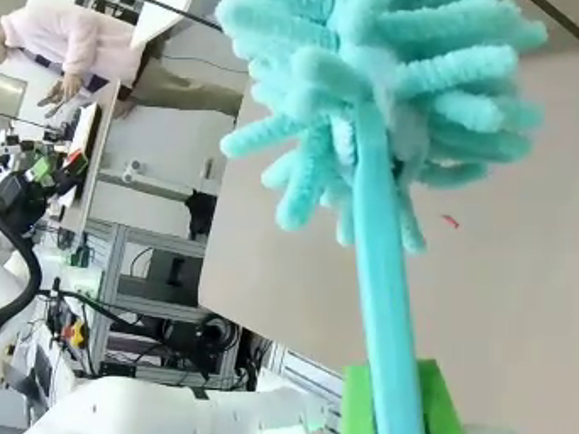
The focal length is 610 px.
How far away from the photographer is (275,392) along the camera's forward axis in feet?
3.443

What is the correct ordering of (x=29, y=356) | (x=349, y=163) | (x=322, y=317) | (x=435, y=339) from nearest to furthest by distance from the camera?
(x=349, y=163) → (x=435, y=339) → (x=322, y=317) → (x=29, y=356)

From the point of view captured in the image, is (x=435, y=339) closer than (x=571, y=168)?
No

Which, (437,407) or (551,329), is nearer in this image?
(437,407)

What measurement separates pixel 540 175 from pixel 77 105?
8.065ft

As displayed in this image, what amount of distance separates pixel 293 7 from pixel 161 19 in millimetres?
1981

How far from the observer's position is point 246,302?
101.4 centimetres

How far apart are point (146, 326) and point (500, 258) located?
7.575 feet

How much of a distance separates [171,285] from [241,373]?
0.671 metres

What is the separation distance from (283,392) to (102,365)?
155.6 centimetres

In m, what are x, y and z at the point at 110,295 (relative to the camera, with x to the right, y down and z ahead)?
(-0.720, 0.310, 2.373)

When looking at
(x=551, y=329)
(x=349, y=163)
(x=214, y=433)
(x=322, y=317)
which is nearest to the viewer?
(x=349, y=163)

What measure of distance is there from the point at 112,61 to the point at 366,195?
2490mm

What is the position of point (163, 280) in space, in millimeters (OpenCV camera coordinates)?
(-660, 326, 3130)

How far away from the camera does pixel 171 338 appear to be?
2.697 m

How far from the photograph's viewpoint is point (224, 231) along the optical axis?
1141mm

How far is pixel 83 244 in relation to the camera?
9.047 ft

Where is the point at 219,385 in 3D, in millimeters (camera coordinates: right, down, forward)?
(-320, 734, 2612)

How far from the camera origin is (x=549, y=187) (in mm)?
550

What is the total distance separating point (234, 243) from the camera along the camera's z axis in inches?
43.04

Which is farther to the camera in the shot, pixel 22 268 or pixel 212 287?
pixel 212 287

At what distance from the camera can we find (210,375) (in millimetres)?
2635

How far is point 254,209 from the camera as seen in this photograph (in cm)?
105.3
